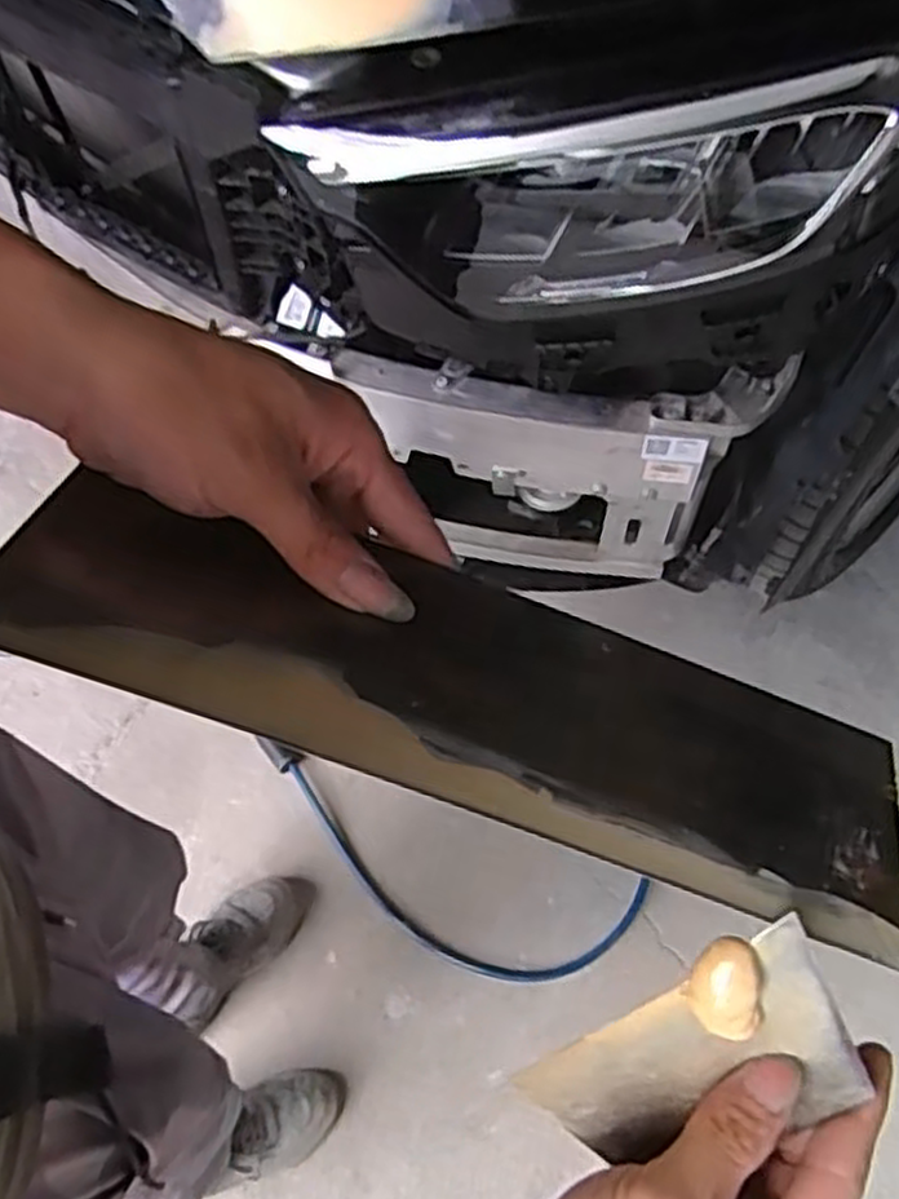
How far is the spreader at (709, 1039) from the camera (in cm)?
31.1
